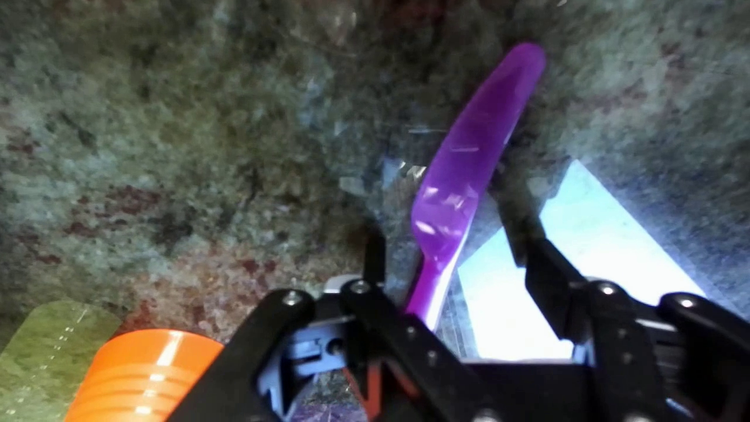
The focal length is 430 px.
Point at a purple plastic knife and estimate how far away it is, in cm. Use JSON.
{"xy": [463, 170], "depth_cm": 14.4}
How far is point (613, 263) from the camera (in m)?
0.17
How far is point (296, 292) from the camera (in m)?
0.12
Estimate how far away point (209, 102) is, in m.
0.13
